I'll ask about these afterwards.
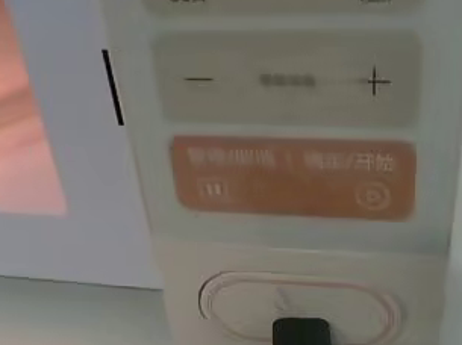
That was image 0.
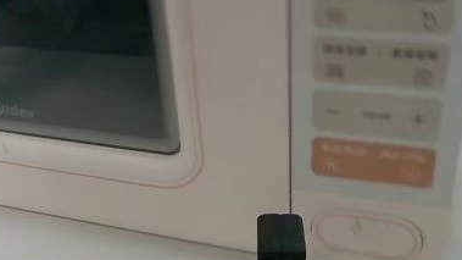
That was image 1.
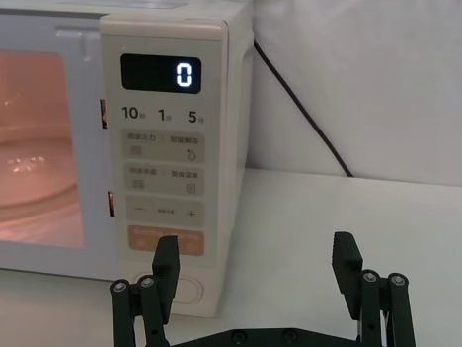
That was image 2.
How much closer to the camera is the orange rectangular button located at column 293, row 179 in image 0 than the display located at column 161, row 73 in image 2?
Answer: 106mm
